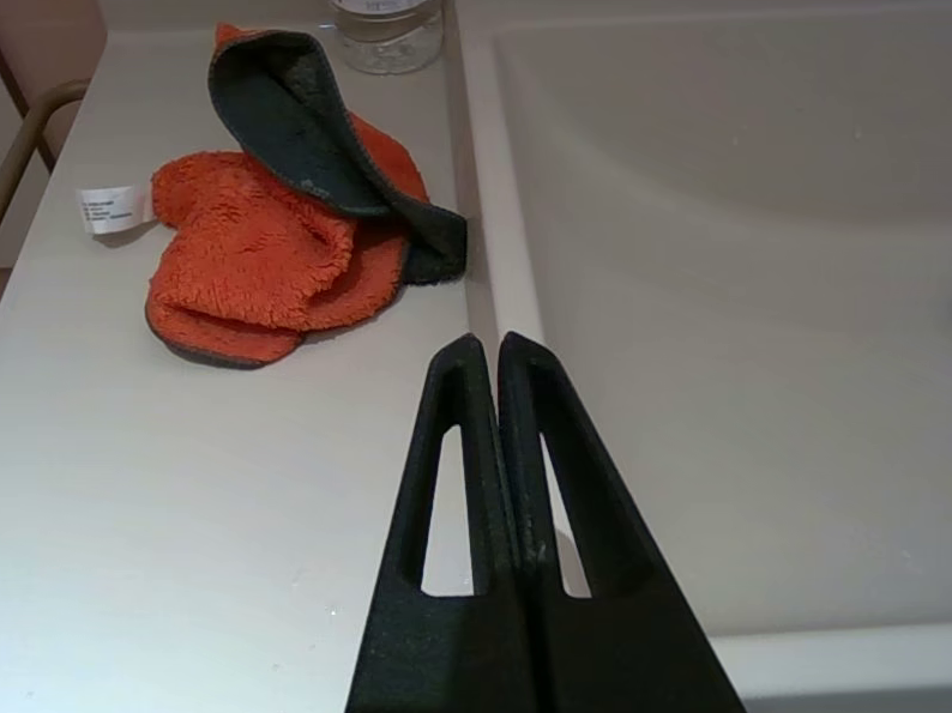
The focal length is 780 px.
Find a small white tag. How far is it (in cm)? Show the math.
Pixel: (114, 206)
Opposite edges: (81, 213), (150, 204)
Apparent span = √((150 - 81)² + (213 - 204)²) = 70 px
True span ≈ 3.2 cm
Depth = focal length × true span / apparent span = 780 × 3.2 / 70 = 35.7 cm
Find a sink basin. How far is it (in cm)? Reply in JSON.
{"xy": [823, 137], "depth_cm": 43.7}
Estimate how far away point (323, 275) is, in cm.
32.3
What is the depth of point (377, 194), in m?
0.348
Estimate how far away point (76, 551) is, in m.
0.287
